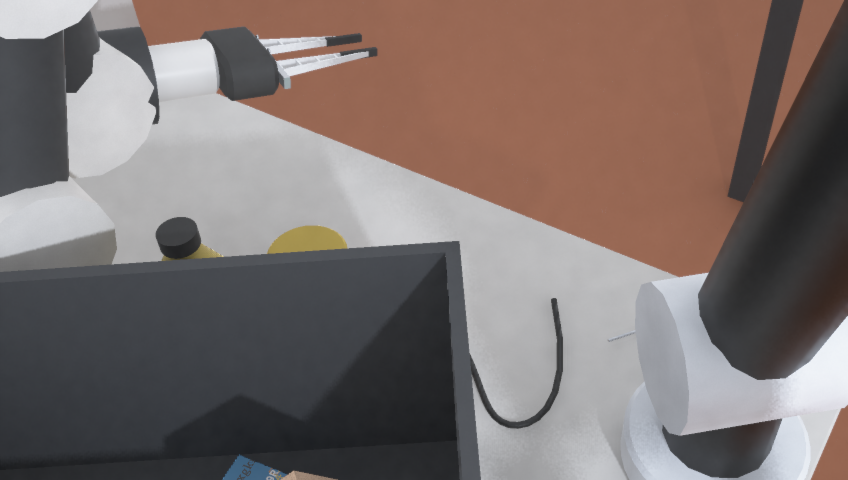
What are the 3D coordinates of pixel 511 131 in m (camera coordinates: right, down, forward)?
(0.229, -0.284, 2.498)

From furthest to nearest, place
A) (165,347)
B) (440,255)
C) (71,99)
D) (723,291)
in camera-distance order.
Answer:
(71,99), (165,347), (440,255), (723,291)

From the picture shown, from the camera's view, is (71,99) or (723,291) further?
(71,99)

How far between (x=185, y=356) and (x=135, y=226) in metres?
0.332

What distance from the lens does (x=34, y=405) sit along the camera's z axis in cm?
70.8

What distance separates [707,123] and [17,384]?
2100mm

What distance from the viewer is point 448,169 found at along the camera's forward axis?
2406 millimetres

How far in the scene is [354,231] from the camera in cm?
94.3

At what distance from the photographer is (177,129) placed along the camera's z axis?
1075 mm

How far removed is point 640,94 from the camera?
8.454ft

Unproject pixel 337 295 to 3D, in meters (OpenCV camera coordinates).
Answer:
(-0.058, 0.037, 0.634)

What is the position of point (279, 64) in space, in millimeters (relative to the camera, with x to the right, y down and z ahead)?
(-124, -151, 821)

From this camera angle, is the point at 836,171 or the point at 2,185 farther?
the point at 2,185

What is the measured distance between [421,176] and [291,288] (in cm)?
38.9

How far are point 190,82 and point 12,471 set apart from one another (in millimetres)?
347

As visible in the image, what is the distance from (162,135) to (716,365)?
702 millimetres

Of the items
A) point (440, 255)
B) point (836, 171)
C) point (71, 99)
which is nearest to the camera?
point (836, 171)

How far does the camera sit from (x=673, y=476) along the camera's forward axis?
69.3 centimetres

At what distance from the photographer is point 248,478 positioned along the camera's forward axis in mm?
667

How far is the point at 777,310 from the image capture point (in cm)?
52.1

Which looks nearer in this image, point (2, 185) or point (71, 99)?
point (2, 185)

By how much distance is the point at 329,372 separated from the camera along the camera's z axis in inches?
27.30

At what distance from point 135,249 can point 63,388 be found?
0.268 m
